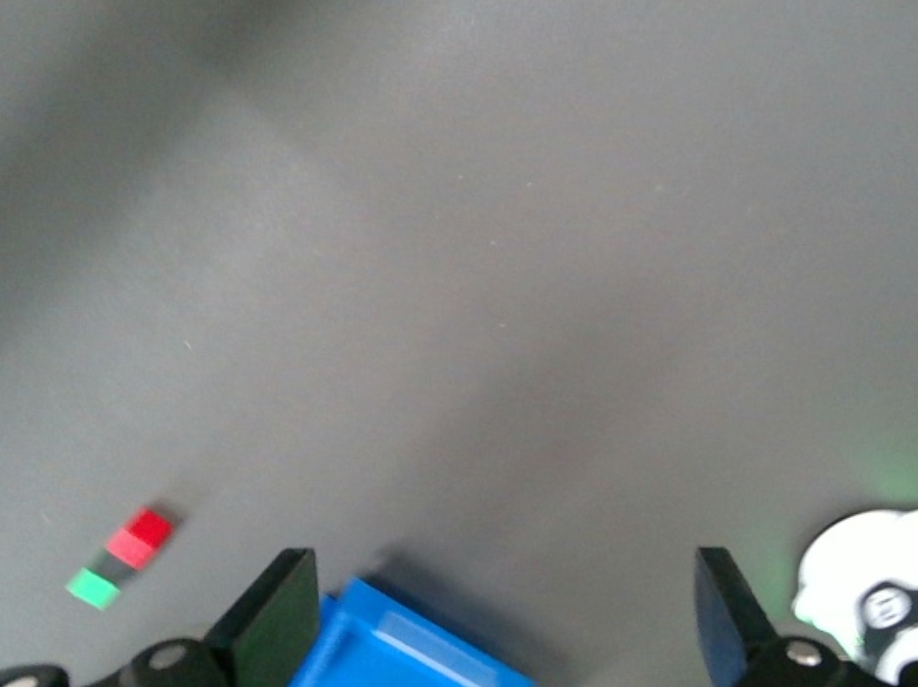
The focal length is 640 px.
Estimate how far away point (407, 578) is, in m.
0.71
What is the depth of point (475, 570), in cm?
71.4
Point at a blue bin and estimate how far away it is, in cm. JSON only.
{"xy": [385, 674], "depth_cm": 75.7}
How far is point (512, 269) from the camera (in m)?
0.59
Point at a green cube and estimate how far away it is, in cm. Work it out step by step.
Location: (87, 586)
Endpoints: (73, 577), (112, 600)
Apparent span = √((112 − 73)² + (600 − 577)²) = 45 px
Actual span ≈ 4.3 cm
Depth = focal length × actual span / apparent span = 640 × 4.3 / 45 = 61.2 cm
